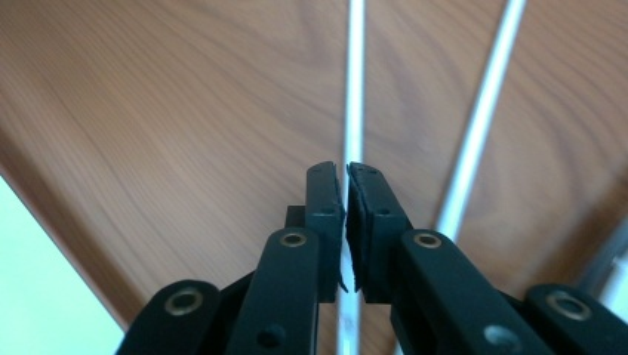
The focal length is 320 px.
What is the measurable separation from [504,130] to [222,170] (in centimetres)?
11.9

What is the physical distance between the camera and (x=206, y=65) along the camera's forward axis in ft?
0.470

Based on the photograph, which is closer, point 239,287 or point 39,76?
point 239,287

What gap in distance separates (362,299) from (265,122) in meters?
0.082

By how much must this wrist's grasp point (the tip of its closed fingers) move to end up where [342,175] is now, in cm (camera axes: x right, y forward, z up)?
(0.3, 2.0, 0.7)

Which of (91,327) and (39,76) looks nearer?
(91,327)

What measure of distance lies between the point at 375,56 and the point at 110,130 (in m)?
0.120

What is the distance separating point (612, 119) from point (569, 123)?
0.060 feet

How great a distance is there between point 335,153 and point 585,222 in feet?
0.337

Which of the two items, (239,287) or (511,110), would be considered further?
(511,110)

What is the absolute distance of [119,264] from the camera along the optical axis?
0.418 feet

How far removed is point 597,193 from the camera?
0.129 m

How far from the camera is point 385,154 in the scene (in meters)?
0.134

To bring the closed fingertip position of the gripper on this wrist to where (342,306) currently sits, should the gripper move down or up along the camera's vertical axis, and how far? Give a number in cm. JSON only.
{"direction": "down", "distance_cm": 4.3}

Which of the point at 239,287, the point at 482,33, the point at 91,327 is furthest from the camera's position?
the point at 482,33

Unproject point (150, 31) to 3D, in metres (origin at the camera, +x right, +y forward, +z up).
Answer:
(-0.075, 0.147, 0.067)

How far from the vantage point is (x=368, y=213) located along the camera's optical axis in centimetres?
7.2

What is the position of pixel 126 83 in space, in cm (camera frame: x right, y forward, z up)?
(-8.3, 14.2, 4.2)

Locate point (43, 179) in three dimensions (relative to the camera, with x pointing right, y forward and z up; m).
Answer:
(-0.114, 0.134, -0.001)

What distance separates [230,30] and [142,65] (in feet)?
0.139

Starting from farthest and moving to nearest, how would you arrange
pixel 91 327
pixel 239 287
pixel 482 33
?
pixel 482 33 > pixel 91 327 > pixel 239 287

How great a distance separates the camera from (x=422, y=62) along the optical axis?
5.56 inches

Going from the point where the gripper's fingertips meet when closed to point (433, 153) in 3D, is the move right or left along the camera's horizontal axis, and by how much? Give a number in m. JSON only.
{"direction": "right", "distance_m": 0.041}

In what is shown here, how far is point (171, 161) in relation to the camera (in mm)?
135

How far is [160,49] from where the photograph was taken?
145 millimetres

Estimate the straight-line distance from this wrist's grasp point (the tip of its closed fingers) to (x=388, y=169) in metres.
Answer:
0.031

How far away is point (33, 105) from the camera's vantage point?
142 mm
